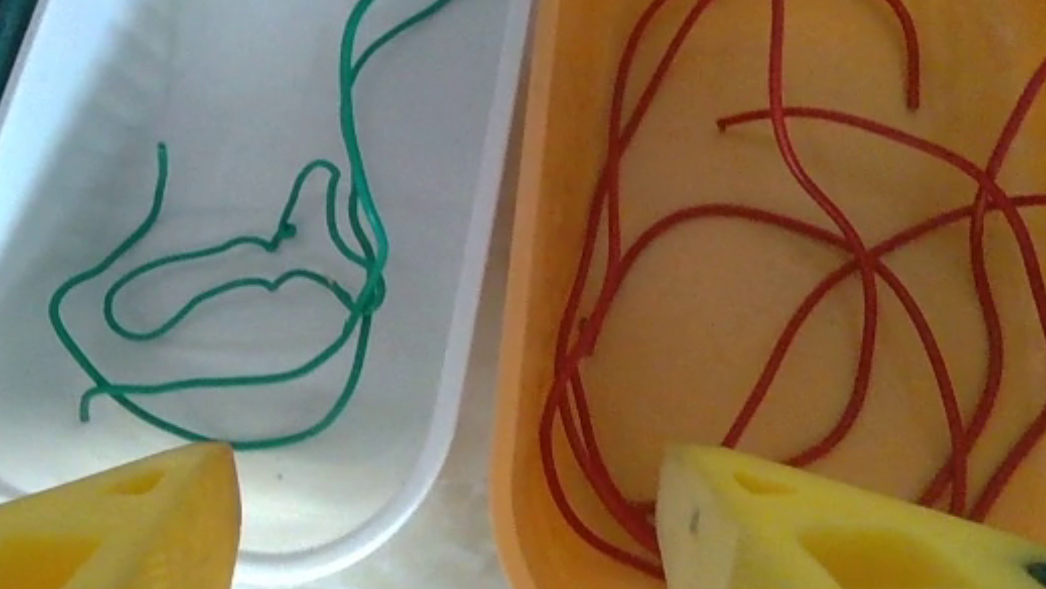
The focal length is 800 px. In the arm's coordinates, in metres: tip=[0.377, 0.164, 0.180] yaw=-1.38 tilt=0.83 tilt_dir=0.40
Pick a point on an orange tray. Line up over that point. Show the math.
Orange tray: at (525, 360)
Spot straight below the gripper: (551, 478)
Gap right in the image ≈ -0.003 m
Gap up in the image ≈ 0.028 m
Image right, in the arm's axes = (cos(yaw), sin(yaw)) = (cos(-1.38), sin(-1.38)) = (0.190, -0.982)
Image up, in the arm's axes = (-sin(yaw), cos(yaw)) = (0.982, 0.190)
Move = gap right × image right + gap up × image up = -0.003 × (0.190, -0.982) + 0.028 × (0.982, 0.190) = (0.027, 0.008) m
Goal = tip + move = (0.377, 0.164) + (0.027, 0.008) = (0.404, 0.172) m
Distance to move = √(0.027² + 0.008²) = 0.028 m
Lined up before the move (within 0.02 m)? 0.028 ≥ 0.02, so no
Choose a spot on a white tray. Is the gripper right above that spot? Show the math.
White tray: at (3, 259)
Spot straight below the gripper: (551, 478)
Gap right in the image ≈ -0.169 m
Gap up in the image ≈ 0.066 m
Image right, in the arm's axes = (cos(yaw), sin(yaw)) = (cos(-1.38), sin(-1.38)) = (0.190, -0.982)
Image up, in the arm's axes = (-sin(yaw), cos(yaw)) = (0.982, 0.190)
Move = gap right × image right + gap up × image up = -0.169 × (0.190, -0.982) + 0.066 × (0.982, 0.190) = (0.033, 0.178) m
Goal = tip + move = (0.377, 0.164) + (0.033, 0.178) = (0.410, 0.342) m
Distance to move = √(0.033² + 0.178²) = 0.181 m
Lined up (within 0.02 m)? 0.181 ≥ 0.02, so no
